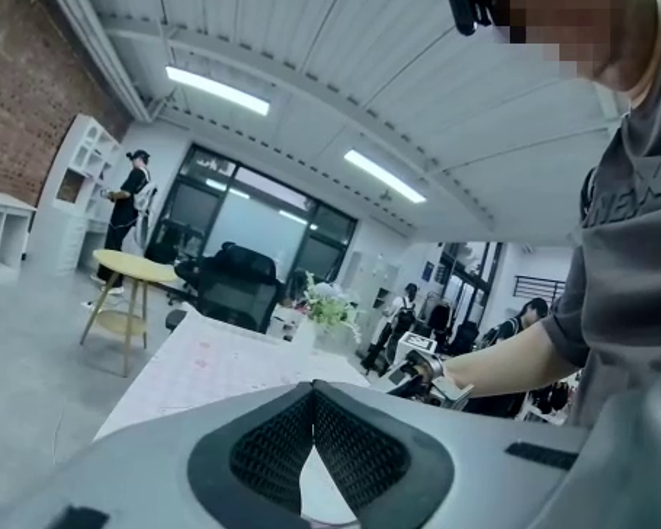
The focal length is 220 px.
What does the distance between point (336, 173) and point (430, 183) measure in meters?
1.593

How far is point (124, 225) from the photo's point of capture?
2.015m

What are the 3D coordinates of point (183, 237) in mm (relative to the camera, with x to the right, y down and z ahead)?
(-2533, -496, 3320)

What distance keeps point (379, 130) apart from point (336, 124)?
2.051ft

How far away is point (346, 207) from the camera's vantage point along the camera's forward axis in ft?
13.903

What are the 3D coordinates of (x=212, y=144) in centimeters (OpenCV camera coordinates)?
(-196.0, -209.3, 320.0)

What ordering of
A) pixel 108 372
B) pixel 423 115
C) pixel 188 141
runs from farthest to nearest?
pixel 188 141 > pixel 423 115 > pixel 108 372

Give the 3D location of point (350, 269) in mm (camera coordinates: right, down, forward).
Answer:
(386, 95, 4154)

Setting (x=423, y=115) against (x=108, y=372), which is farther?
(x=423, y=115)

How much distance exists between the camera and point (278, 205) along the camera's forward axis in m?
3.946

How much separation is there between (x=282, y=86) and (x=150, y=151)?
2.684 meters

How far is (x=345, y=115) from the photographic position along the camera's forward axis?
1987 millimetres

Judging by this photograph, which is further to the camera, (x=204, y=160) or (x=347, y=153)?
(x=204, y=160)

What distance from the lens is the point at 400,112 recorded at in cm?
197.0

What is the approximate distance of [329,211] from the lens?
14.340 feet

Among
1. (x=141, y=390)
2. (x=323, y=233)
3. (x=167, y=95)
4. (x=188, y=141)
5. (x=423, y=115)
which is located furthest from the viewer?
(x=323, y=233)

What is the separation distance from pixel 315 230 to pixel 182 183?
2.627m

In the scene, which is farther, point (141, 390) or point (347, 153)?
point (347, 153)

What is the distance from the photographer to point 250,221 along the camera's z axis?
12.334 feet

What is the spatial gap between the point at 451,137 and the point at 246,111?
8.559 feet

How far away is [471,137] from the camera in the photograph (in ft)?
6.195

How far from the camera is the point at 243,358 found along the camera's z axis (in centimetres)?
60.0

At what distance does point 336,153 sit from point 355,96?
117.5 centimetres
